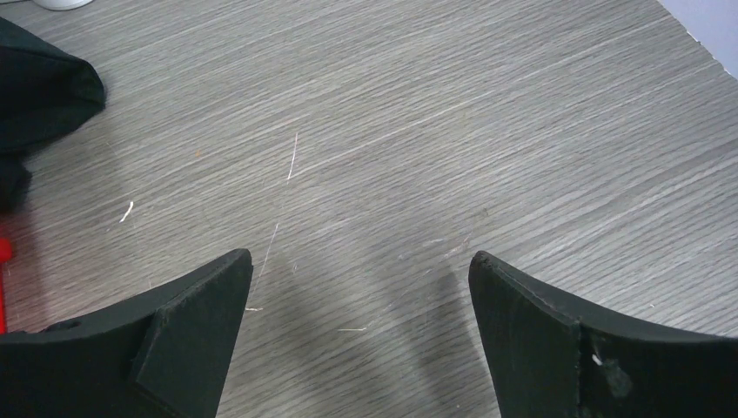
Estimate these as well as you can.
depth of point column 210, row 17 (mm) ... 244
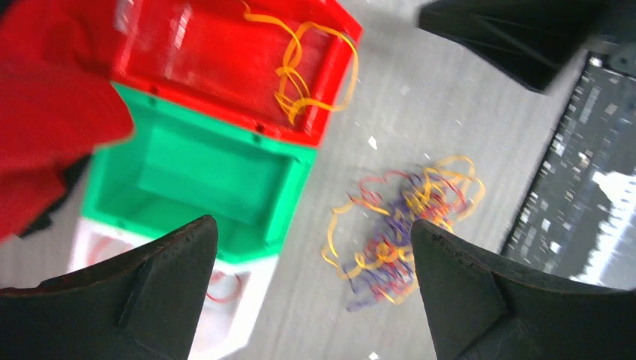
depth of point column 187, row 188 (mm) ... 354
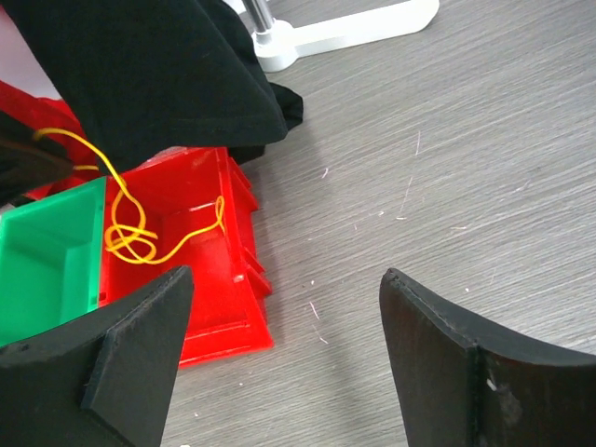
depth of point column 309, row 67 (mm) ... 472
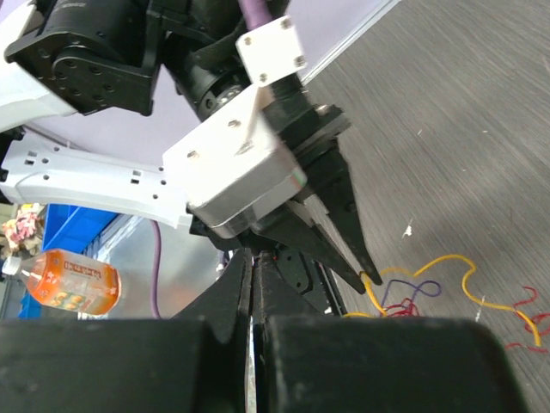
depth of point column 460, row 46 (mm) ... 450
